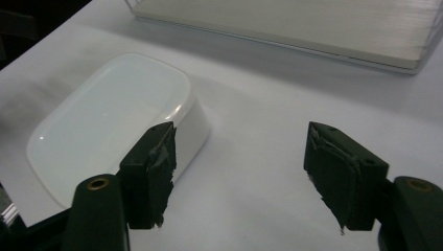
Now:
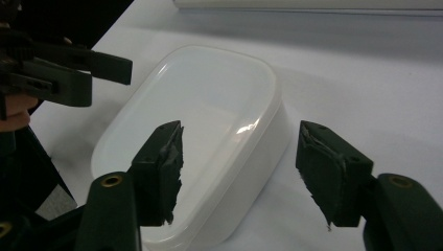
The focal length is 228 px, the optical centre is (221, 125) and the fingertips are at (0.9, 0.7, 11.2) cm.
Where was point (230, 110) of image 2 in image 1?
[155, 107]
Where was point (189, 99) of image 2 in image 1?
[124, 97]
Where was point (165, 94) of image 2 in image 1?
[104, 92]
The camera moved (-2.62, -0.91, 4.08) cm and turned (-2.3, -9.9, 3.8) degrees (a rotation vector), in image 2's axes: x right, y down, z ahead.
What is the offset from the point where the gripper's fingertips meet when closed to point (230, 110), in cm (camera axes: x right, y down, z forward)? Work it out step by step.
Match in image 1: (155, 107)
Lens distortion: small
With the camera's turn undone = (155, 107) rotated by (2.3, 9.9, -3.8) degrees = (195, 102)
Shift in x = 195 − 230 = -35 px
Pixels from centre = 195 − 221 = -26 px
Depth = (focal length × move right − pixels from centre × move ahead) ÷ shift = (228 × (-2.62) − (-26) × 4.08) ÷ (-35) = (-597.36 − (-106.08)) ÷ (-35) = -491.28 ÷ (-35) = 14.0 cm
Right of the camera = (x − centre x) × depth ÷ focal length = (230 − 221) × 14.0 ÷ 228 = 0.6 cm
Down from the camera = (y − centre y) × depth ÷ focal length = (110 − 125) × 14.0 ÷ 228 = -0.9 cm
Offset = (right, down, depth) − fingertips = (0.6, -0.9, 14.0) − (0.9, 0.7, 11.2) = (-0.3, -1.6, 2.8) cm
Between the fingers? no
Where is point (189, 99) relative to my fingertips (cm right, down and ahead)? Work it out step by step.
Match in image 1: (124, 97)
Lens distortion: small
With the camera's turn undone = (124, 97) rotated by (2.3, 9.9, -3.8) degrees = (166, 94)
Shift in x = 166 − 189 = -23 px
Pixels from centre = 166 − 221 = -55 px
Depth = (focal length × move right − pixels from centre × move ahead) ÷ shift = (228 × (-2.62) − (-55) × 4.08) ÷ (-23) = (-597.36 − (-224.4)) ÷ (-23) = -372.96 ÷ (-23) = 16.2 cm
Right of the camera = (x − centre x) × depth ÷ focal length = (189 − 221) × 16.2 ÷ 228 = -2.3 cm
Down from the camera = (y − centre y) × depth ÷ focal length = (99 − 125) × 16.2 ÷ 228 = -1.8 cm
Offset = (right, down, depth) − fingertips = (-2.3, -1.8, 16.2) − (0.9, 0.7, 11.2) = (-3.2, -2.5, 5.0) cm
Between the fingers? no
